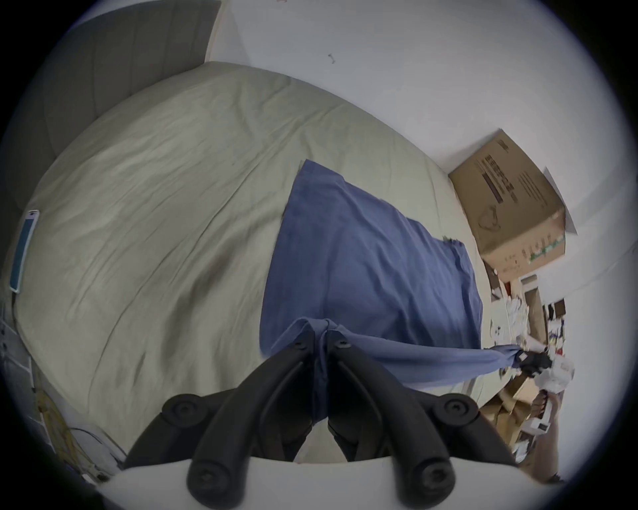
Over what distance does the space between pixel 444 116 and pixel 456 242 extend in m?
0.726

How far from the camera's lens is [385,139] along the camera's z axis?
62.5 centimetres

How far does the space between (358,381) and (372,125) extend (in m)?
0.853

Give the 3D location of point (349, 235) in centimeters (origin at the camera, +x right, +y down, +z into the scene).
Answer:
(4.9, -3.4, 30.5)

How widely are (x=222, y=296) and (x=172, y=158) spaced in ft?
0.824

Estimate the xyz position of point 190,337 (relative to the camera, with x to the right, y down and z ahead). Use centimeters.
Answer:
(-13.6, 8.7, 15.8)

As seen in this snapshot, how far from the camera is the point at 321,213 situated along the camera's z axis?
0.299 m

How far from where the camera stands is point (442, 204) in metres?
0.608

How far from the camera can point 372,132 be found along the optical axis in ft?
1.962

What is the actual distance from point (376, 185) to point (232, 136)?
337 millimetres

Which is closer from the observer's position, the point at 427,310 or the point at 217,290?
the point at 217,290

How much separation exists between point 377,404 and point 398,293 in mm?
274

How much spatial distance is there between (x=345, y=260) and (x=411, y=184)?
43.0 centimetres

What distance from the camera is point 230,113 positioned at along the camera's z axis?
0.324 metres

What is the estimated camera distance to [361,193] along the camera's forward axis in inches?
14.49

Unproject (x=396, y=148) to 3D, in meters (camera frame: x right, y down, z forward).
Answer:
(0.309, -0.430, 0.635)

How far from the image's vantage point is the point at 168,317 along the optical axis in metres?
0.155

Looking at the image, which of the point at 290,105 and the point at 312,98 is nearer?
the point at 290,105

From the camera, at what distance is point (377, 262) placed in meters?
0.305

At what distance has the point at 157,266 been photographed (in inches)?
6.59

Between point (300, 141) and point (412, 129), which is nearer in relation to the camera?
point (300, 141)

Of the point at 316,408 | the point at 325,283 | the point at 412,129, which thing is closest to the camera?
the point at 316,408

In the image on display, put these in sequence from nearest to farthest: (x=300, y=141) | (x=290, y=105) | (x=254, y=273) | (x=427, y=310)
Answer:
(x=254, y=273) < (x=427, y=310) < (x=300, y=141) < (x=290, y=105)
